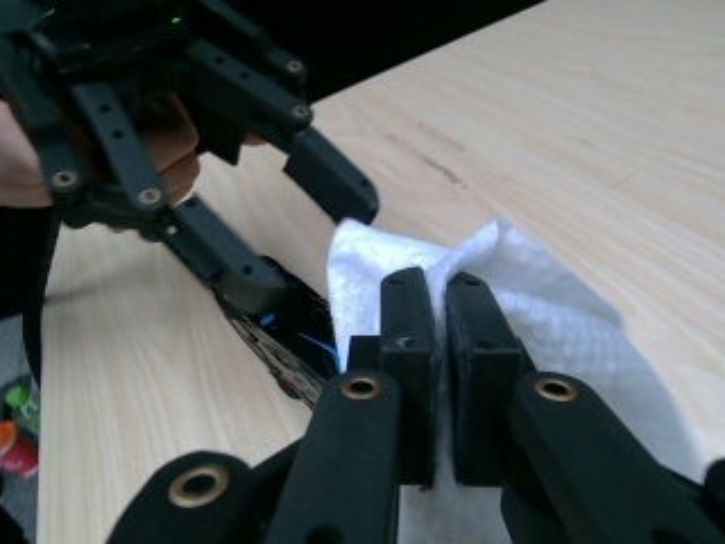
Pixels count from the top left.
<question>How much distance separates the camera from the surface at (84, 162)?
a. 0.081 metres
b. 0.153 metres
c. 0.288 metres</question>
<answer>b. 0.153 metres</answer>
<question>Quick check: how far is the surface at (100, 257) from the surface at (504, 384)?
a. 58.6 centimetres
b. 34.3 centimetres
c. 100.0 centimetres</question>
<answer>b. 34.3 centimetres</answer>
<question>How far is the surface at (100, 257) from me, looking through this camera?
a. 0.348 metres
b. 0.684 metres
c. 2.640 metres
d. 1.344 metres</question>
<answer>a. 0.348 metres</answer>
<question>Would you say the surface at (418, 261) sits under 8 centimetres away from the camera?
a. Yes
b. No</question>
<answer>b. No</answer>
